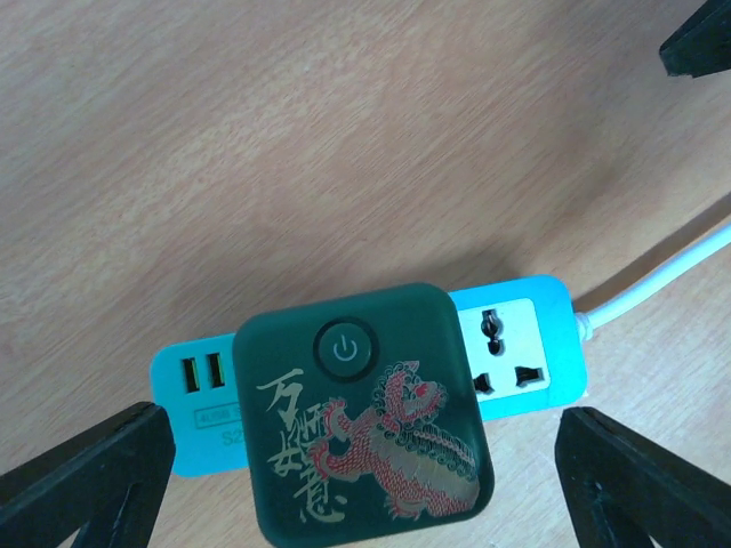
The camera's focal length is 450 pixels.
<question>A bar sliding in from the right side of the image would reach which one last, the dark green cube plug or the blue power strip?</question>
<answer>the dark green cube plug</answer>
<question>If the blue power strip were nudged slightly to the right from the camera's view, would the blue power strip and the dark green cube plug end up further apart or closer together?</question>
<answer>further apart</answer>
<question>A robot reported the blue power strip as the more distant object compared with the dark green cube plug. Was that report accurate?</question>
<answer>yes</answer>
